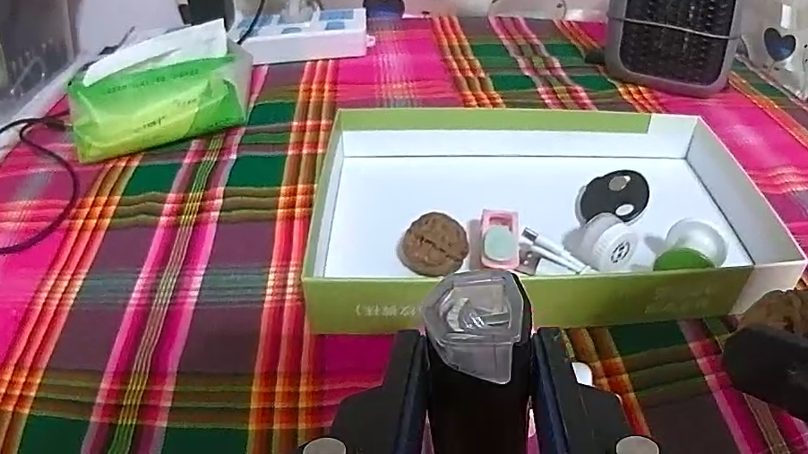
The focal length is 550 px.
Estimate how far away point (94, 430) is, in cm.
17.7
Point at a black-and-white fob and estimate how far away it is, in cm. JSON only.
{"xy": [615, 197], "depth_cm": 30.3}
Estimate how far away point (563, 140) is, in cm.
35.4
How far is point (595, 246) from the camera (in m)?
0.265
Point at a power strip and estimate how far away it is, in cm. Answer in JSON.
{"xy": [305, 36], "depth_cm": 47.1}
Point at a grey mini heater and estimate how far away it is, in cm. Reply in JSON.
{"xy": [675, 29], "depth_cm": 43.6}
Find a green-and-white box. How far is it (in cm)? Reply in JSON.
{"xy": [548, 309], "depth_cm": 23.5}
